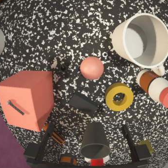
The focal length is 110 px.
the box at pixel x=27, y=98 horizontal side vs hand: Left
alignment offset from the tool axis to the ball: Right by 1 cm; up by 6 cm
Up/down (gripper camera) from the gripper axis to the bolt at pixel x=14, y=106: Up
forward gap from the fingertips along the approach axis to the ball: 7 cm
the bolt at pixel x=14, y=106 left/right of gripper: Left
wrist-cam end effector alignment to the cup at pixel x=94, y=137: Right by 1 cm; down by 8 cm
the nut at pixel x=61, y=69 relative offset (hand frame): Left by 5 cm; up by 5 cm; forward by 11 cm
